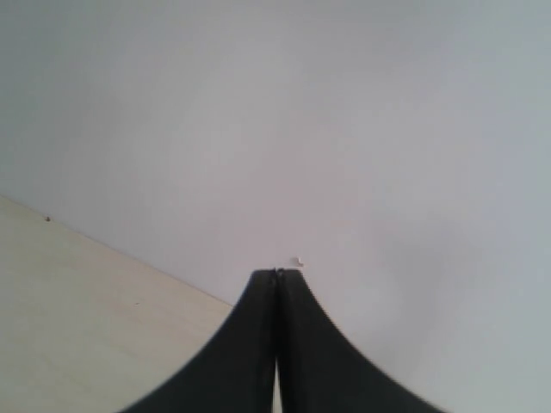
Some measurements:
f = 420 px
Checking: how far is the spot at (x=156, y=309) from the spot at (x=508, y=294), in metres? 0.533
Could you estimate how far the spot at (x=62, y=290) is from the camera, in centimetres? 55.0
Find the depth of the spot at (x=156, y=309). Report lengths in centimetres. 60.9
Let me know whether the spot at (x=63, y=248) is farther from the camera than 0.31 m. Yes
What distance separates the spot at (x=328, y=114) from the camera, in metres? 0.599
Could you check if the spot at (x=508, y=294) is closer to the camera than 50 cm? No
